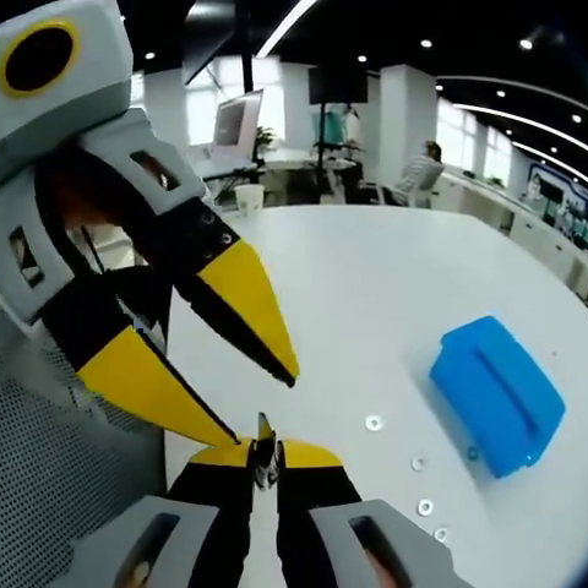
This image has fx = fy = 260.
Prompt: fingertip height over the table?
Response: 8.6 centimeters.

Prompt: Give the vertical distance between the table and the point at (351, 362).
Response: 0.0 centimeters.

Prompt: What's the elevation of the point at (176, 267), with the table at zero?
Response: 17.6 centimeters.

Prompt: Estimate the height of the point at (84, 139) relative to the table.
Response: 22.6 centimeters.

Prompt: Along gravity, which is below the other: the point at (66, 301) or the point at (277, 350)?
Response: The point at (277, 350).

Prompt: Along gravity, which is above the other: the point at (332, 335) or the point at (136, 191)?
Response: The point at (136, 191).

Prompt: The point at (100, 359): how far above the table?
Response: 16.7 centimeters.

